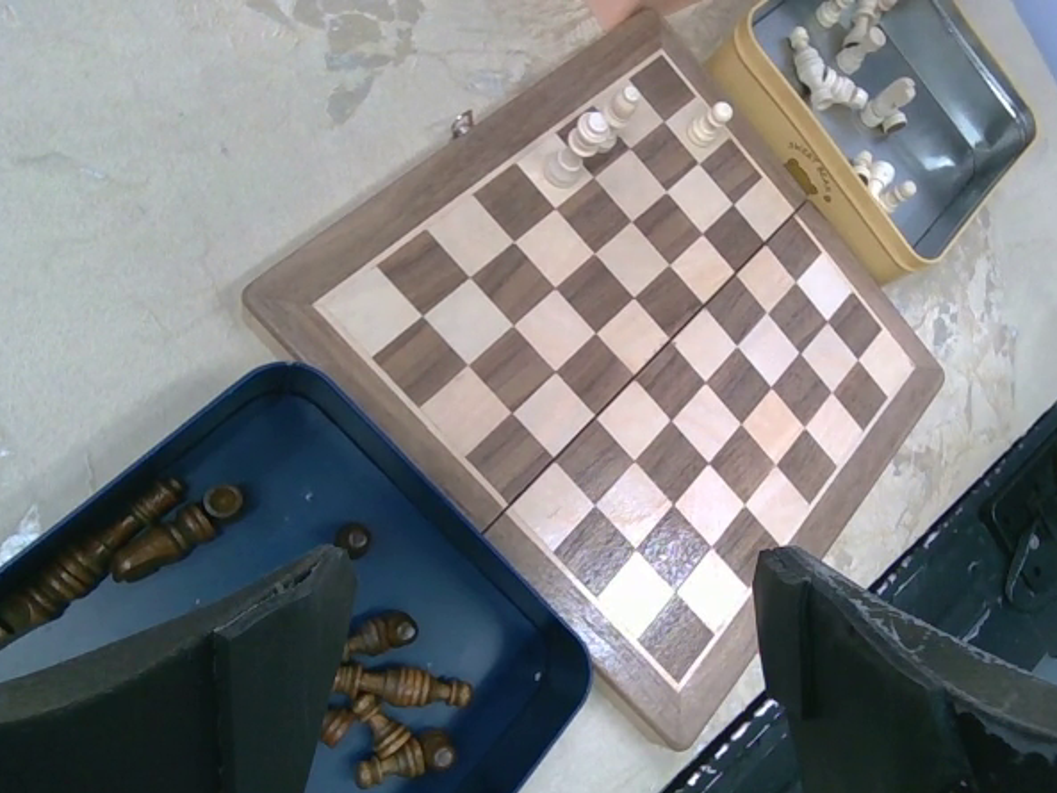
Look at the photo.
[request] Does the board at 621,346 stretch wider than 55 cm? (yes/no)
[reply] no
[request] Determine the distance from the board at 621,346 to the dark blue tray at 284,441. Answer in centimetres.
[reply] 16.3 cm
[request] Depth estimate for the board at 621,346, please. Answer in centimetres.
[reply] 38.5 cm
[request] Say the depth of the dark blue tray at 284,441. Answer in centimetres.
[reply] 32.9 cm
